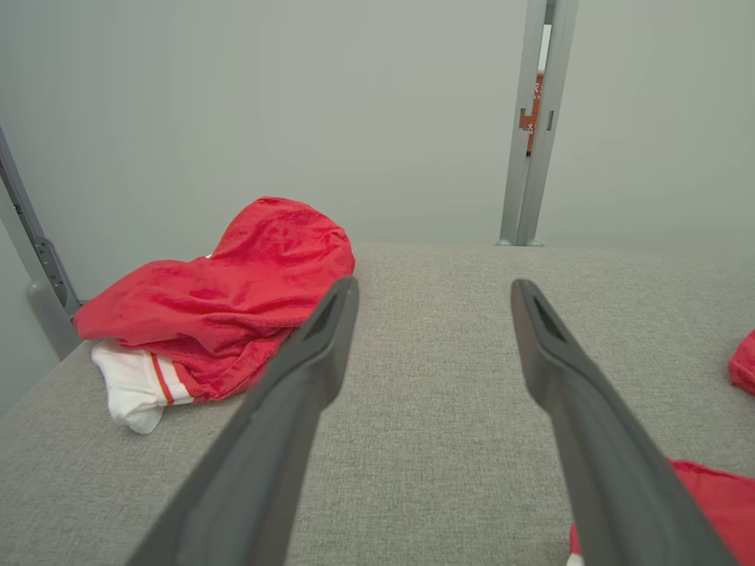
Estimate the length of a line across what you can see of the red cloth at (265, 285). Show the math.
Actual span ≈ 17.5 cm
Edge pixels: (152, 351), (347, 239)
Span in pixels = √((347 − 152)² + (351 − 239)²) = 225 px
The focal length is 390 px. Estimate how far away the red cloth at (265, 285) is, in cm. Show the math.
Depth = focal length × actual span ÷ span in pixels = 390 × 17.5 ÷ 225 = 30.3 cm
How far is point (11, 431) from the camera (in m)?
0.24
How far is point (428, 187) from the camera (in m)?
0.76
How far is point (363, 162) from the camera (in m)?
0.73
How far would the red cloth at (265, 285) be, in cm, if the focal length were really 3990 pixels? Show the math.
Depth = focal length × actual span ÷ span in pixels = 3990 × 17.5 ÷ 225 = 310.3 cm
